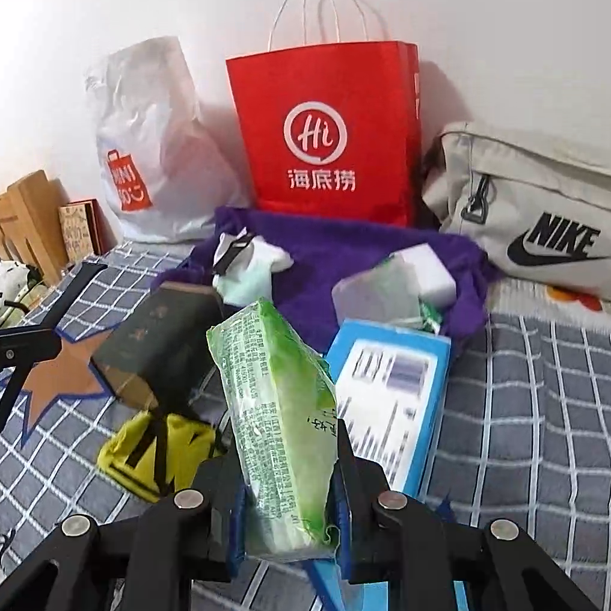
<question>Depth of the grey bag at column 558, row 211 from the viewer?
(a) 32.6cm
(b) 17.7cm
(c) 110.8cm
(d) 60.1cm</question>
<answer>a</answer>
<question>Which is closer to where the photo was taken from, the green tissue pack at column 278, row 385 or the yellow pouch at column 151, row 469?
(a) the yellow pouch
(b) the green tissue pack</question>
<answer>b</answer>
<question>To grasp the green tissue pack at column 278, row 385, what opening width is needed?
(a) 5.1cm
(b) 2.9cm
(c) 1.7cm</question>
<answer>b</answer>
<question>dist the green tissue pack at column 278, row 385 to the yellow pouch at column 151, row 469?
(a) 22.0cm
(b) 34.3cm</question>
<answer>a</answer>
